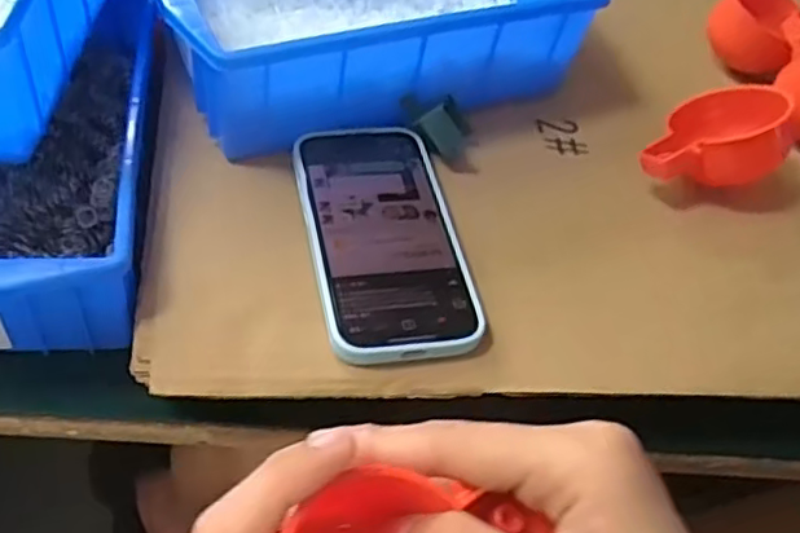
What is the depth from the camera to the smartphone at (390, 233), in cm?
39.7
